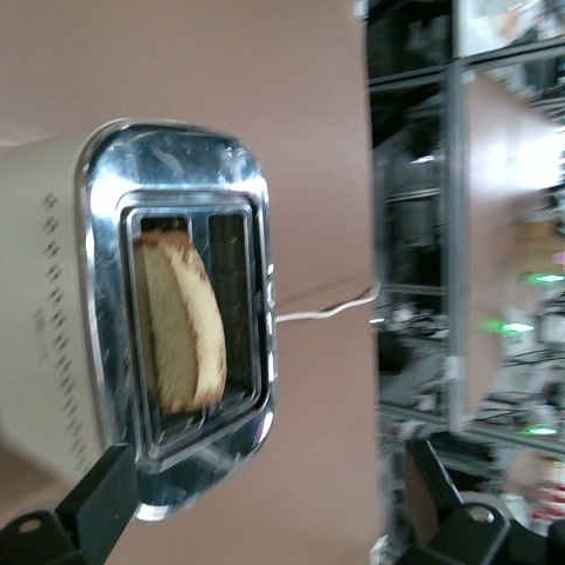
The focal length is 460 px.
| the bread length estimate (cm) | 10.8 |
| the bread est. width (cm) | 4.3 |
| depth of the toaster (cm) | 24.6 |
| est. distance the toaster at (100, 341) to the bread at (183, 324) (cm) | 4.4 |
